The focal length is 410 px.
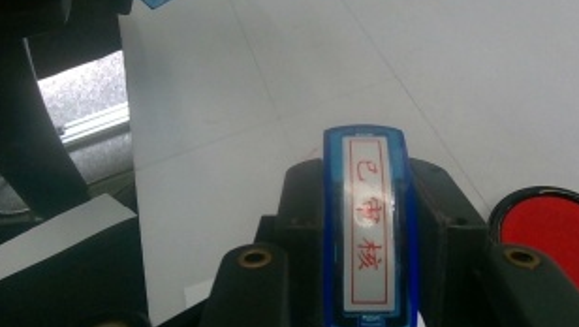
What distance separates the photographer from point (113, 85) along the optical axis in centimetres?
153.0

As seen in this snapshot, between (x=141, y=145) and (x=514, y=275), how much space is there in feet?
0.94

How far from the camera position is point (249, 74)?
33.1cm

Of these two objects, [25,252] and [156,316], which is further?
[25,252]

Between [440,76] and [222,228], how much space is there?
0.613 feet

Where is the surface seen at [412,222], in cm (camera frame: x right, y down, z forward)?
(2.5, 1.2, 8.1)

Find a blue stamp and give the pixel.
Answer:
(367, 235)

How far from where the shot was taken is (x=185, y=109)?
0.32m

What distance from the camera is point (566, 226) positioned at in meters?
0.20

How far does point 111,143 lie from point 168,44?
1.10 metres

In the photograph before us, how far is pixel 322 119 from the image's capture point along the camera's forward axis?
0.29 metres

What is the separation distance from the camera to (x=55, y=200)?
47.5 centimetres

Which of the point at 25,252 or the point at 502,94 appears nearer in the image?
the point at 502,94

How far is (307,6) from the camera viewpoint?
36.7 cm

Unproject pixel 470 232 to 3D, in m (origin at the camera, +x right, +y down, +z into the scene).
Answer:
(0.032, 0.012, 0.069)

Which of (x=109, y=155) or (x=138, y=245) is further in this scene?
(x=109, y=155)

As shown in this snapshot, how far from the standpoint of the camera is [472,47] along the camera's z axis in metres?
0.30

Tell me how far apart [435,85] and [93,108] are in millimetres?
1436
